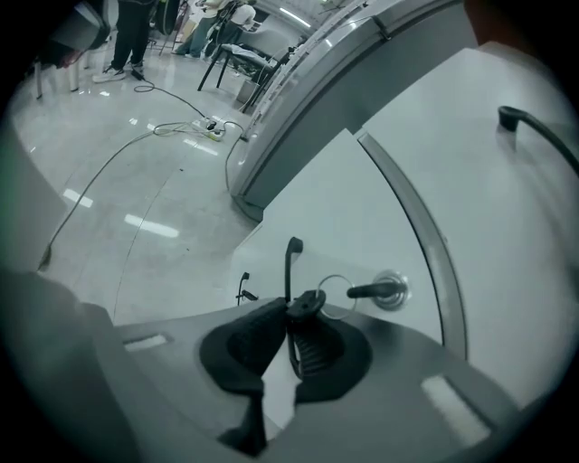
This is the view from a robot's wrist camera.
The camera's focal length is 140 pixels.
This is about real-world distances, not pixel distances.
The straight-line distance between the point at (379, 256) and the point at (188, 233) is 19.1 inches.
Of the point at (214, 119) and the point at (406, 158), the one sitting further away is the point at (214, 119).
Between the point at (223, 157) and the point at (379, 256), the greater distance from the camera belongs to the point at (223, 157).
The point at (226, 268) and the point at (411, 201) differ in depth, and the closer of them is the point at (411, 201).
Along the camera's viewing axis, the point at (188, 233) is 14.8 inches out.
